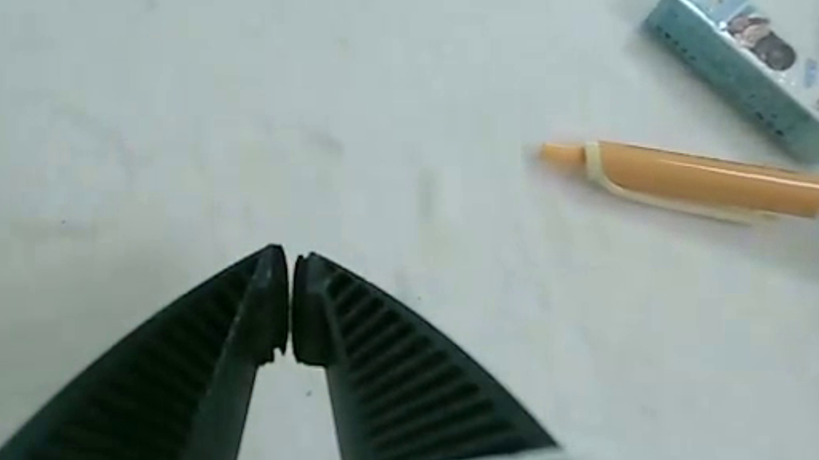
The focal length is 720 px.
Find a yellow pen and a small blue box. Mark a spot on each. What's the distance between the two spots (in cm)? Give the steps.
Yellow pen: at (708, 184), depth ≈ 17.9 cm
Small blue box: at (739, 63), depth ≈ 18.6 cm
Gap in the image plane ≈ 3.3 cm
Depth gap = 18.6 - 17.9 = 0.7 cm
Straight-line distance = √(gap in the image plane² + depth gap²) = √(3.3² + 0.7²) = 3.4 cm
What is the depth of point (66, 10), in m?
0.214
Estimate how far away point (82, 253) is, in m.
0.191
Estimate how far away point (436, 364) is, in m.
0.101
